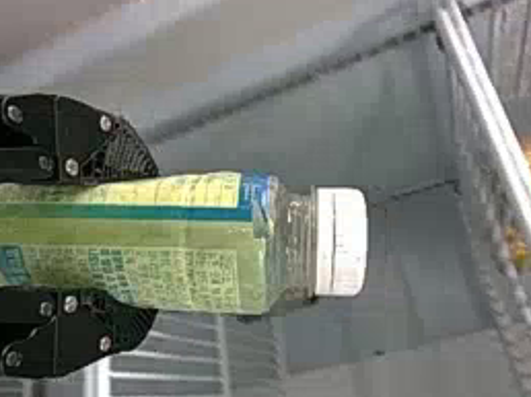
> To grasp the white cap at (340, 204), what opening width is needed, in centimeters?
1.7cm, roughly.
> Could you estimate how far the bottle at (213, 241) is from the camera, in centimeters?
Looks like 14.6cm.
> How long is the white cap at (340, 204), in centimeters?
Looks like 3.8cm.
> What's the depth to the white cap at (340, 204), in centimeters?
16.1cm from the camera.
